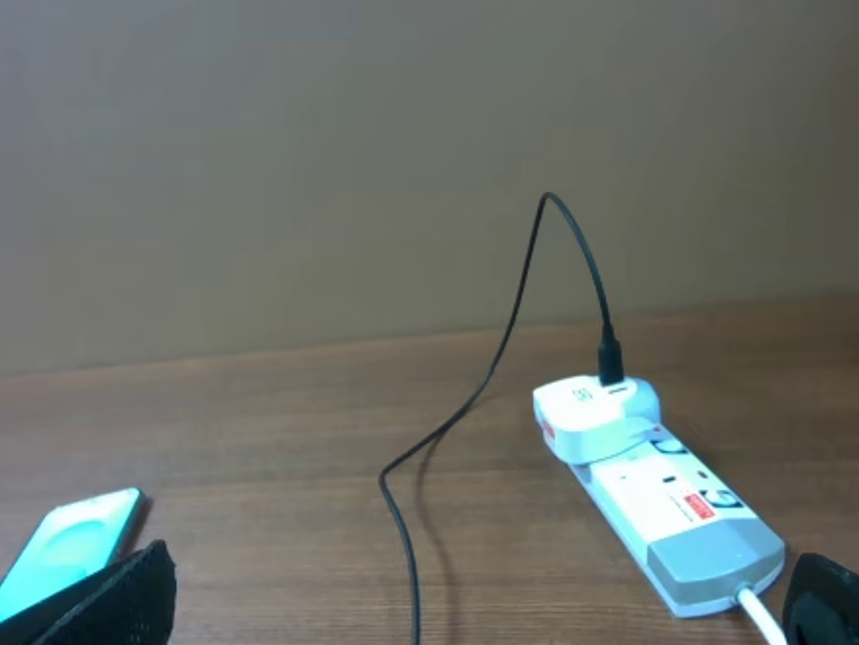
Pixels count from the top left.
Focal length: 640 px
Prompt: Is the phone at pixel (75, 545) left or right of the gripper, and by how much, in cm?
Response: Left: 26.1 cm

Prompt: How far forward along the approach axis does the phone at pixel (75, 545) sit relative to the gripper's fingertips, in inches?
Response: 9.5 in

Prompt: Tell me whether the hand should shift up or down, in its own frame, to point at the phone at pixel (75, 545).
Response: Down

